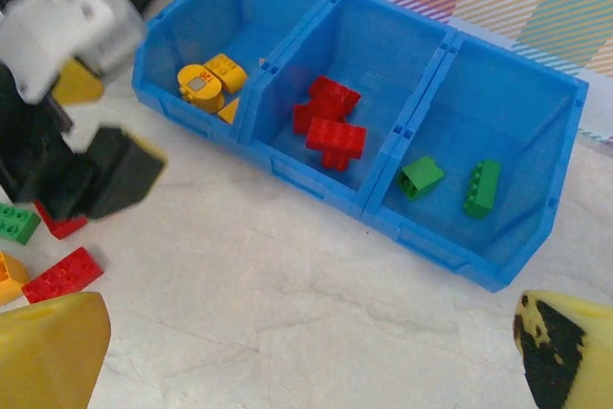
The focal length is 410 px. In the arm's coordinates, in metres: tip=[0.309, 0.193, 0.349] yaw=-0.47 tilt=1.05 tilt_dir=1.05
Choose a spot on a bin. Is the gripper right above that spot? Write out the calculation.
Bin: pixel (310, 180)
Going straight down, the gripper lands at: (279, 402)
Gap right in the picture ≈ 0.026 m
Gap up in the picture ≈ 0.201 m
Picture right, in the arm's axes = (cos(yaw), sin(yaw)) = (cos(-0.47), sin(-0.47)) = (0.892, -0.453)
Picture up, in the arm's axes = (-sin(yaw), cos(yaw)) = (0.453, 0.892)
Move = gap right × picture right + gap up × picture up = 0.026 × (0.892, -0.453) + 0.201 × (0.453, 0.892) = (0.114, 0.168) m
New position = tip + move = (0.309, 0.193) + (0.114, 0.168) = (0.423, 0.361) m
Length of the move = √(0.114² + 0.168²) = 0.203 m
Lined up (within 0.02 m)? 0.203 ≥ 0.02, so no
